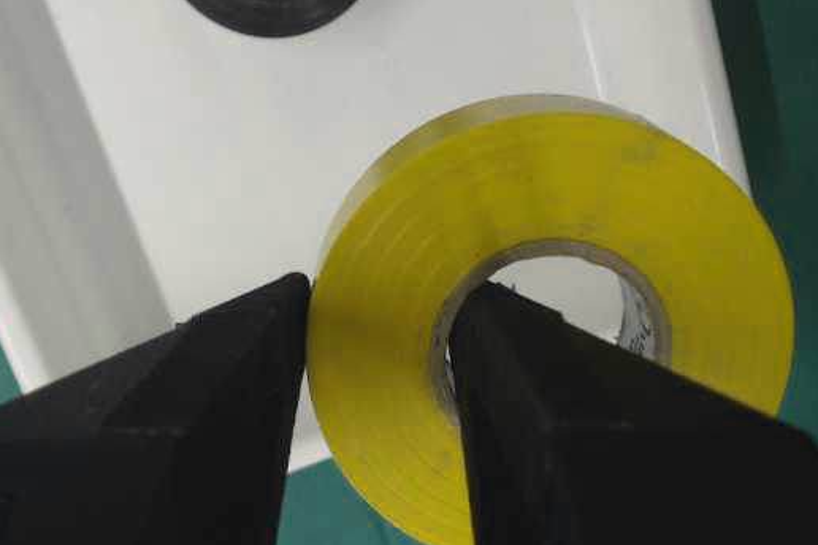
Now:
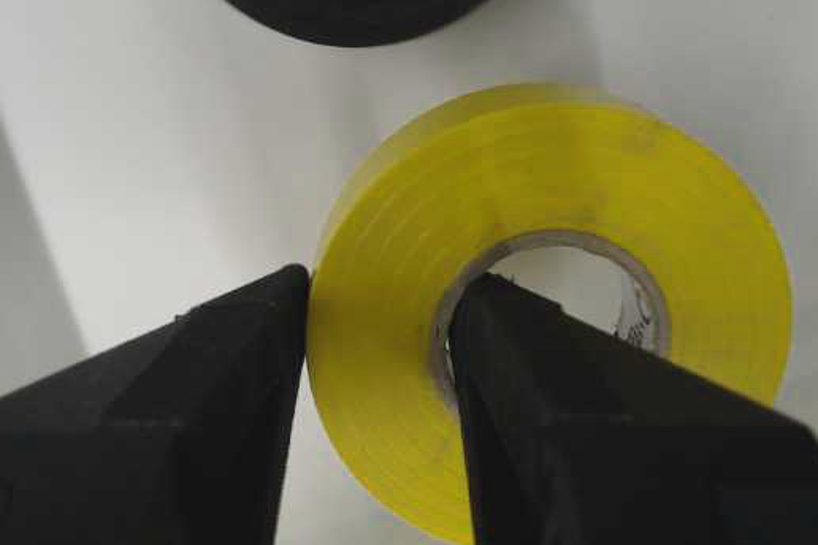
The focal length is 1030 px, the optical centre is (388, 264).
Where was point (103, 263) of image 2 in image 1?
[142, 175]
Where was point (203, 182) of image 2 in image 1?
[197, 124]
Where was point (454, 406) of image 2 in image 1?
moved
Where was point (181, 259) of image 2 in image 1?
[187, 170]
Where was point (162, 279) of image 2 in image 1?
[176, 183]
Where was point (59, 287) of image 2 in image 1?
[117, 191]
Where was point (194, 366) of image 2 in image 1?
on the gripper
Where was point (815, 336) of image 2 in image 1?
hidden
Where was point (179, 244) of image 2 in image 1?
[185, 162]
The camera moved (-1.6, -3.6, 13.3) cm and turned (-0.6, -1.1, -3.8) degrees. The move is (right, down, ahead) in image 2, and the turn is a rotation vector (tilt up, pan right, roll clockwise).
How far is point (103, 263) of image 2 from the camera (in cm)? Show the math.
In image 1: (142, 175)
Lens distortion: small
Corrected for the turn = (142, 175) rotated by (0.6, 1.1, 3.8) degrees = (169, 149)
Shift in y = 149 - 263 = -114 px
Pixels from centre = 149 - 264 = -115 px
Depth = (focal length * move down - pixels from centre * move ahead) / shift = (1030 * (-3.6) - (-115) * 13.3) / (-114) = (-3708 - (-1529.5)) / (-114) = -2178.5 / (-114) = 19.1 cm
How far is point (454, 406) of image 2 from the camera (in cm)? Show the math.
In image 1: it moved, so can't triangulate
Estimated depth: about 14.0 cm
